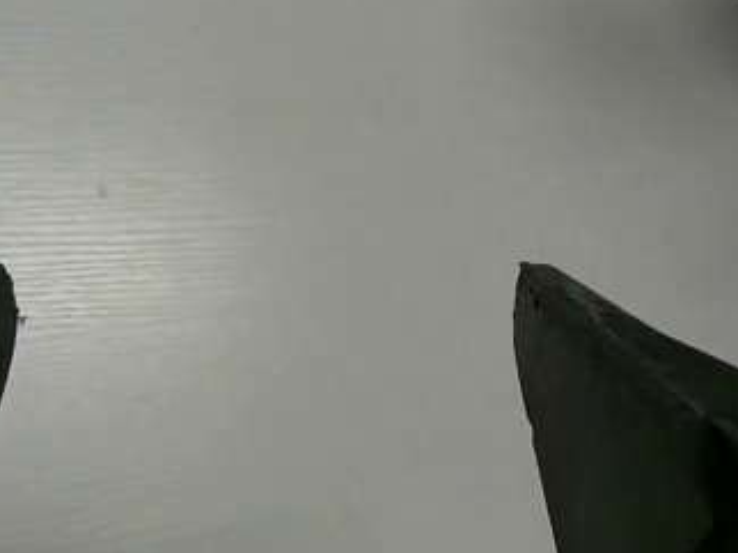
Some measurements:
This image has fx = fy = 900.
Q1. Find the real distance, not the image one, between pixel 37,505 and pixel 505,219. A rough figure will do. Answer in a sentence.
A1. A straight line from pixel 37,505 to pixel 505,219 would be 244 millimetres long.

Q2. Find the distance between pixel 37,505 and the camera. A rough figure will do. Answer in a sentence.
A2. Looking through the camera, pixel 37,505 is about 335 millimetres away.

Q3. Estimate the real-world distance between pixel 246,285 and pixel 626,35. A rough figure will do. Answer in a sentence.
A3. Pixel 246,285 and pixel 626,35 are 262 millimetres apart.

